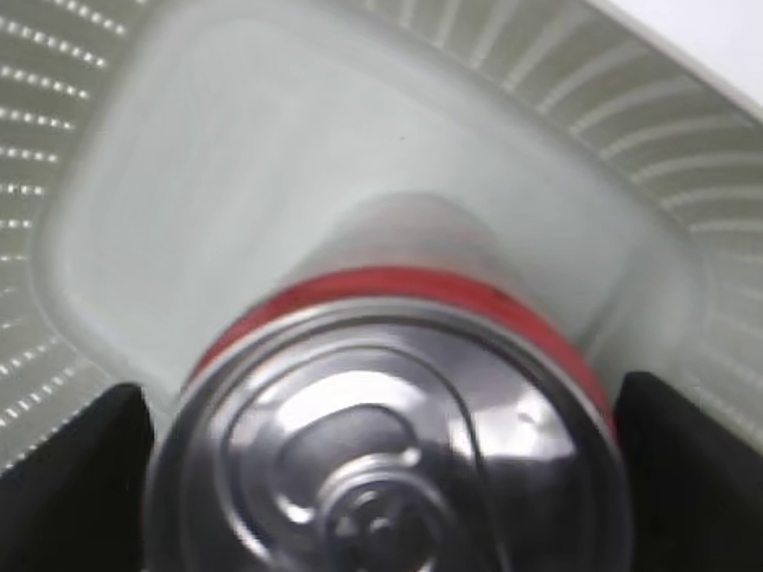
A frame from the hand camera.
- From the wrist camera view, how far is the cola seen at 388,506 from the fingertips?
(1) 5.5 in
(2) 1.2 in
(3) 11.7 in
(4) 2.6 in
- 2
